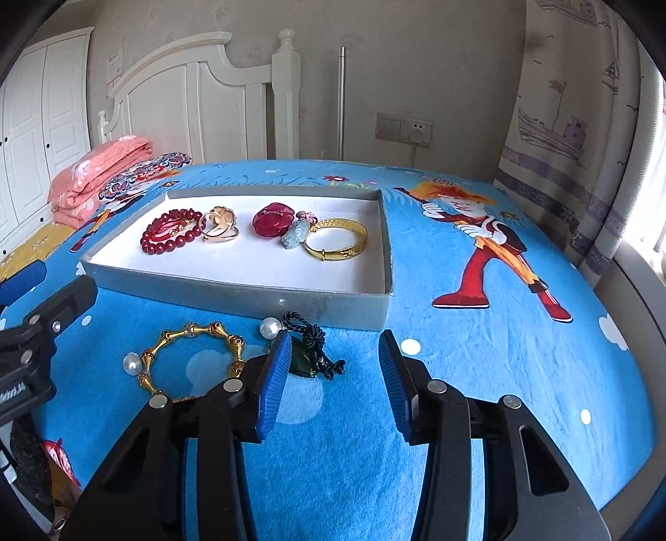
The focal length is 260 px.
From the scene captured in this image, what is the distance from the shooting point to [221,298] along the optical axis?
0.154 metres

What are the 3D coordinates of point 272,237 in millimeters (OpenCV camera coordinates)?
(-59, -36, 239)

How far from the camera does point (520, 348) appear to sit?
0.142 metres

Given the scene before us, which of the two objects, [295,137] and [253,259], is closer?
[253,259]

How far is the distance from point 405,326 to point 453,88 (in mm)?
771

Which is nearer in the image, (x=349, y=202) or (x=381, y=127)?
(x=349, y=202)

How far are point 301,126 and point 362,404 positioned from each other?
88.1 cm

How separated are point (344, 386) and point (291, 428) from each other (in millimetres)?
36

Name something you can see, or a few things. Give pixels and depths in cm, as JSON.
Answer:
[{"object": "tray", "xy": [232, 288], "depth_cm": 14.5}, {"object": "green pendant", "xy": [306, 360], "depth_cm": 13.5}]

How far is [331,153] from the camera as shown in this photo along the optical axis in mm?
802

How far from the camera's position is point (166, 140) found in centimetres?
89.6

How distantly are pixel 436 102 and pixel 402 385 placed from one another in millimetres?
812

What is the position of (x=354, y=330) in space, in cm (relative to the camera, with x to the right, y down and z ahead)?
(1.2, 3.5, 16.0)

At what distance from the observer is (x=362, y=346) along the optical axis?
0.150m

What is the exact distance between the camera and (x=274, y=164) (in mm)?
470

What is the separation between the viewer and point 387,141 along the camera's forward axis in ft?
2.376

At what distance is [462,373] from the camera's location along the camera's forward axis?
13.2 centimetres

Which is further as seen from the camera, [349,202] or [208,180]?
[208,180]
